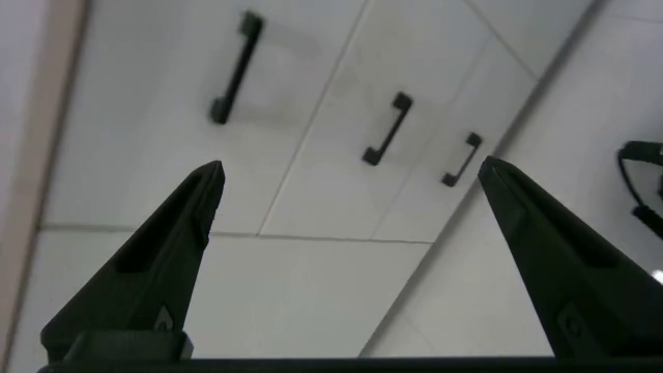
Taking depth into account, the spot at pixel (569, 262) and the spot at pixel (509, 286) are 714 mm apart.
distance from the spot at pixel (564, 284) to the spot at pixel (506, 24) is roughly 488 mm
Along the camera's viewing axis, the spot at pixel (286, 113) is 362 mm out.
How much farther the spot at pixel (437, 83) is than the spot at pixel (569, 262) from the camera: 367 mm.
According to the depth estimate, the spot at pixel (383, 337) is 747 mm from the camera.
